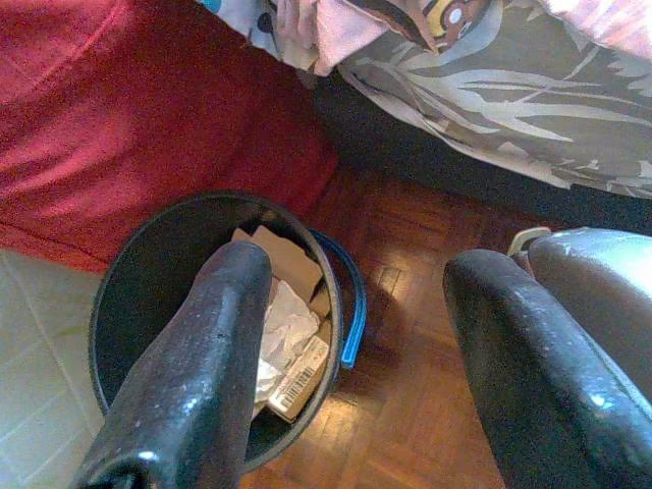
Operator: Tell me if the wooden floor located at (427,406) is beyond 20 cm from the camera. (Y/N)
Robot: Y
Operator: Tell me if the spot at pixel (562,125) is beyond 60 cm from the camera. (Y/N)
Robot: N
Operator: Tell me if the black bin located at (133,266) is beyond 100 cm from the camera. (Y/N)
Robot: N
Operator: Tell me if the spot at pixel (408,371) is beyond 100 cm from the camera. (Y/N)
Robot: N
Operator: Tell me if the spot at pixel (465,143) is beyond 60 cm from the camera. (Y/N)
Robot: N
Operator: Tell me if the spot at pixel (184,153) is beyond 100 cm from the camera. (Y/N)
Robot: N
